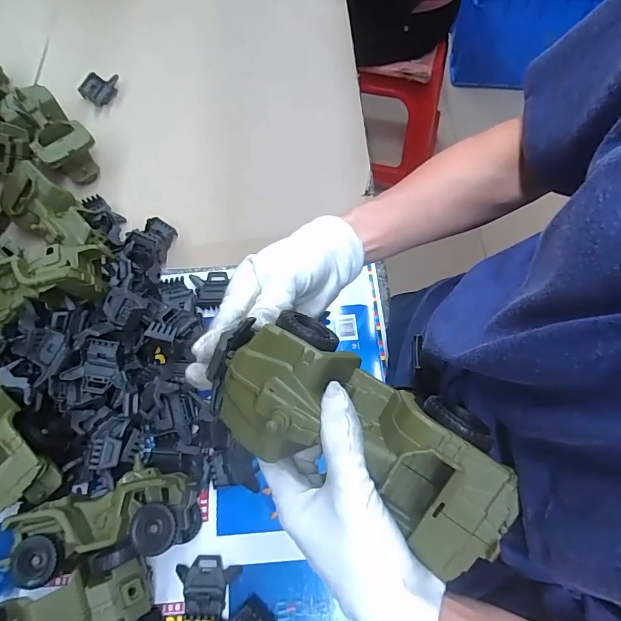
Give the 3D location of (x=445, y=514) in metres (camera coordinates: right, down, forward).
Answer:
(0.073, 0.110, 0.229)

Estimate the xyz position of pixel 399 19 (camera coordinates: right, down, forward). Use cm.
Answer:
(19.1, -62.6, 91.3)

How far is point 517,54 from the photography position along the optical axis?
1.439 m

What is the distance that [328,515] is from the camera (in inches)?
8.97

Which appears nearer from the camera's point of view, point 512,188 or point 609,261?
point 609,261

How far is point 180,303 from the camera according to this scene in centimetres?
53.1

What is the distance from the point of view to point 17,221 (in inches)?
22.56

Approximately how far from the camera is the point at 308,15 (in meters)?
0.878

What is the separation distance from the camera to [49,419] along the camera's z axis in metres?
0.450

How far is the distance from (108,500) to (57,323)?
0.701 ft

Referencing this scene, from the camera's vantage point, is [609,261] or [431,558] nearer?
[609,261]

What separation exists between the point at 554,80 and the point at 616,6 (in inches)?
2.20

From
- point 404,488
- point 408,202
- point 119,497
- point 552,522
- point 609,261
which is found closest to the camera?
point 609,261

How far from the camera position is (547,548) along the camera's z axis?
0.715 feet

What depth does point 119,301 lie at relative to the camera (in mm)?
490

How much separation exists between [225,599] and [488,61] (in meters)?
1.699

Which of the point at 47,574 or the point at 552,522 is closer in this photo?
the point at 552,522

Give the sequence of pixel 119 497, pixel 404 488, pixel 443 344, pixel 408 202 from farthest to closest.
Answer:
pixel 119 497 > pixel 408 202 > pixel 443 344 > pixel 404 488

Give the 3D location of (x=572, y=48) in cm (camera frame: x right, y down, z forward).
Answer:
(18.2, -18.2, 29.5)

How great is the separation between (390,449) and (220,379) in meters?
0.119

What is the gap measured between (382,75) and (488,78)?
0.707 metres

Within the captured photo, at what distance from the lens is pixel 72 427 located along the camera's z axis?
460 mm

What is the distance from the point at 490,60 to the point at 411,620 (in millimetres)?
1709
